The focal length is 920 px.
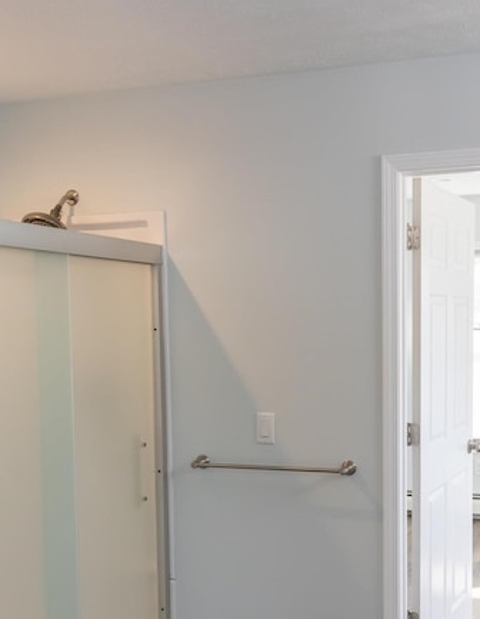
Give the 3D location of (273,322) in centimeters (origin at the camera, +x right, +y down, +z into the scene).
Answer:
(13, 5, 344)

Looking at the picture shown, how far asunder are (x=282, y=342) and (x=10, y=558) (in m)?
1.27

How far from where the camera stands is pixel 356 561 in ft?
10.9

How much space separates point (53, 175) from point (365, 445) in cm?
166

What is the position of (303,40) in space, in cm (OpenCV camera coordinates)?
(21, -85, 303)

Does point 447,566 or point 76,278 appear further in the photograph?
point 447,566

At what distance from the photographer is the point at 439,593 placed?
360 cm

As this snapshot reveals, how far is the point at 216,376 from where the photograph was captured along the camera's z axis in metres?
3.52

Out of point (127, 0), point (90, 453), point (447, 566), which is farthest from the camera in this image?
point (447, 566)

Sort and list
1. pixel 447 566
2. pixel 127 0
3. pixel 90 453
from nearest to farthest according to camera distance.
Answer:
pixel 127 0 → pixel 90 453 → pixel 447 566

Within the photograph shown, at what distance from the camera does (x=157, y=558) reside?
352 cm

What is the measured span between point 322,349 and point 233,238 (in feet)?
1.79

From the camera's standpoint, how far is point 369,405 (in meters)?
3.30

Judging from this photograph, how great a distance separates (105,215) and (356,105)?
107 centimetres

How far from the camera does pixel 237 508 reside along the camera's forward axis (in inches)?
137

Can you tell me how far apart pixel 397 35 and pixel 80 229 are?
149cm

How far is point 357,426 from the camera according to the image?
131 inches

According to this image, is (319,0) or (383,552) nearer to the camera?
(319,0)

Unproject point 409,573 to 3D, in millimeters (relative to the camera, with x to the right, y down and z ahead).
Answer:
(678, 1057, 3559)

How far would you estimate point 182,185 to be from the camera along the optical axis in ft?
11.8

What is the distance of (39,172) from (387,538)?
2005 mm

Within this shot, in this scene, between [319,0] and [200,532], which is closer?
[319,0]

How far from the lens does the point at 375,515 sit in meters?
3.28
